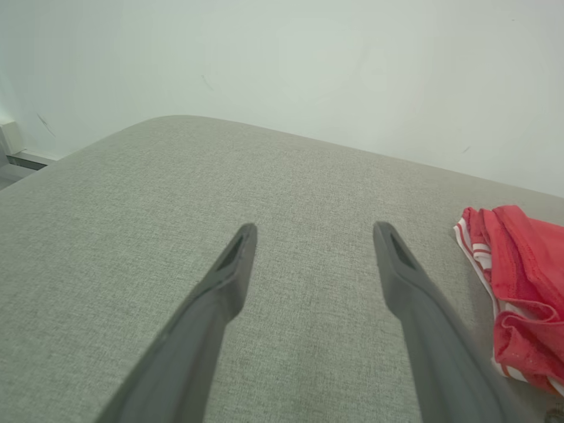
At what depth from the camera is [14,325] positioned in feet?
0.606

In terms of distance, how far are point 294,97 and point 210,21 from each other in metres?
0.218

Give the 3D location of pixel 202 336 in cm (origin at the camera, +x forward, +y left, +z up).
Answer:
(6.8, 1.9, -3.0)

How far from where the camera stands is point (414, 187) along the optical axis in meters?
0.351

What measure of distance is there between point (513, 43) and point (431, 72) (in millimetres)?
147

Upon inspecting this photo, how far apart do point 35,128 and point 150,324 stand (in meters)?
0.906

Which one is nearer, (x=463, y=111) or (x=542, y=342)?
(x=542, y=342)

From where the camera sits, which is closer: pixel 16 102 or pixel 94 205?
pixel 94 205

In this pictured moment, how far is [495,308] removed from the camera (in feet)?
0.665

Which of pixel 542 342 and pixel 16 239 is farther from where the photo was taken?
pixel 16 239

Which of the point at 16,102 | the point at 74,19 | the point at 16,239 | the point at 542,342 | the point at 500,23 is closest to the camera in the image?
the point at 542,342

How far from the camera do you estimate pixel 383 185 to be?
345 mm

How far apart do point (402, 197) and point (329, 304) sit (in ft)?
0.606

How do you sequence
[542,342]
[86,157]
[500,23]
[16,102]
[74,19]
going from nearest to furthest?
[542,342] < [86,157] < [500,23] < [74,19] < [16,102]

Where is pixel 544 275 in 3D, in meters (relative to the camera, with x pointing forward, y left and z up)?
(0.174, -0.182, -0.044)

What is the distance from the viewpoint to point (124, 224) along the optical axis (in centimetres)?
25.6

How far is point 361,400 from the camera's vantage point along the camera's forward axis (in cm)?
15.8

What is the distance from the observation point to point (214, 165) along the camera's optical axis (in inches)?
13.69

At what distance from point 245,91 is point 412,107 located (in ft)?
1.170

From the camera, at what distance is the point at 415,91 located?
21.93 inches

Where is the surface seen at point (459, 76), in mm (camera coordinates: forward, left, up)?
(524, -343, 263)

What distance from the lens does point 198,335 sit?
68mm

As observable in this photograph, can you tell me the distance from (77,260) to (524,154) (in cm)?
77.2
